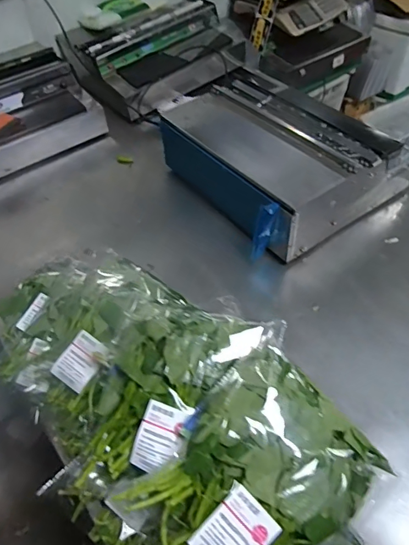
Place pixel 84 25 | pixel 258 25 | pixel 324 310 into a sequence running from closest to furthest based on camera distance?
pixel 324 310 < pixel 84 25 < pixel 258 25

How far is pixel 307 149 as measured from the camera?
0.965 meters

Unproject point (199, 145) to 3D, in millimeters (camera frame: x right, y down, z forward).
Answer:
(-13, -295, 995)

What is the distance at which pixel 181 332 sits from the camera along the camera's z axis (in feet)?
1.865

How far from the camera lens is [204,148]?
98.9 cm

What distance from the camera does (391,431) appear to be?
0.708 meters

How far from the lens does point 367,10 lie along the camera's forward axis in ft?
6.550

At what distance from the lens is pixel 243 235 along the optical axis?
104.6 centimetres

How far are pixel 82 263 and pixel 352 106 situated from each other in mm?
1893

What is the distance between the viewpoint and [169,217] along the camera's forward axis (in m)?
1.106

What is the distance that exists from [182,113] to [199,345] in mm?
732

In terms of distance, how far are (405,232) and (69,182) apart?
0.891 meters

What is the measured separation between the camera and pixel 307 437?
483 mm

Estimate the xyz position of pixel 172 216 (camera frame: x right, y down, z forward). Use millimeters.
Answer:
(-84, -144, 1104)

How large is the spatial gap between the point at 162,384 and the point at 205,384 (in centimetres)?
5.8

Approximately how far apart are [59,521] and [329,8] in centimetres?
211.4

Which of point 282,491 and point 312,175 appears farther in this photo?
point 312,175

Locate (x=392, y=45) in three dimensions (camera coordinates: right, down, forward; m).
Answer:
(0.892, -1.075, 2.038)

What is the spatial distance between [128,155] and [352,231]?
0.674 metres

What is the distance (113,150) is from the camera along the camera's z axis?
127.6cm

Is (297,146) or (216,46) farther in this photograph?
(216,46)

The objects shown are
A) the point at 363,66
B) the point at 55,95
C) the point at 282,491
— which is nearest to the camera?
the point at 282,491
